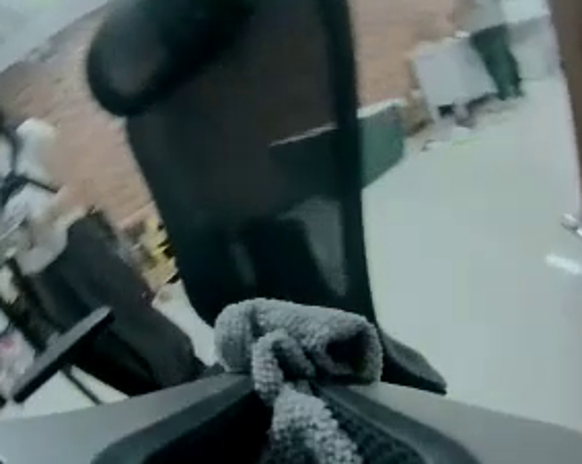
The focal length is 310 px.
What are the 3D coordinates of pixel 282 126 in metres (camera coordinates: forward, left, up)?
(0.318, 0.009, 0.112)

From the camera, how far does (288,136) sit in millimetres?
320

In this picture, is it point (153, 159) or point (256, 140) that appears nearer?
point (256, 140)

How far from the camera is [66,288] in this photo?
106.6 cm

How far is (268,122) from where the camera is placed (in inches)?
12.83

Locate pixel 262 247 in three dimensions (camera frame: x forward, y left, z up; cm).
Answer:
(43.1, 4.0, -2.2)

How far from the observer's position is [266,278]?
1.501ft

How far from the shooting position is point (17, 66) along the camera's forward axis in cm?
206.0

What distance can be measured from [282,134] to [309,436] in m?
0.294

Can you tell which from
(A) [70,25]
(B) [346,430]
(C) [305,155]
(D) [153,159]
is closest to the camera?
(B) [346,430]

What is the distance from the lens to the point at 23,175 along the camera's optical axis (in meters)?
0.950

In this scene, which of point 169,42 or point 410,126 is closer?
point 169,42

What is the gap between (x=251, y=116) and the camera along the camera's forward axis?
1.099 feet

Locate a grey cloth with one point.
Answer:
(301,399)

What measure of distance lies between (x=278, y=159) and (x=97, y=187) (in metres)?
2.692

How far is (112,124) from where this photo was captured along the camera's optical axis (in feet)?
7.637

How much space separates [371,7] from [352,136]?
3112 millimetres

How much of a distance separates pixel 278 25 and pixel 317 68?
5.8 cm
